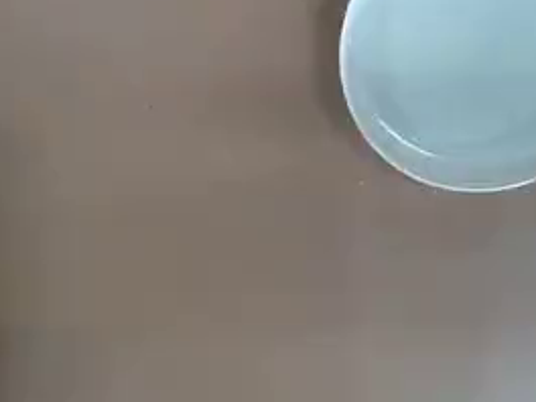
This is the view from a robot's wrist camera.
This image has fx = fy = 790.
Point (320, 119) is zero centimetres above the table.
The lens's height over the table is forty-eight centimetres.
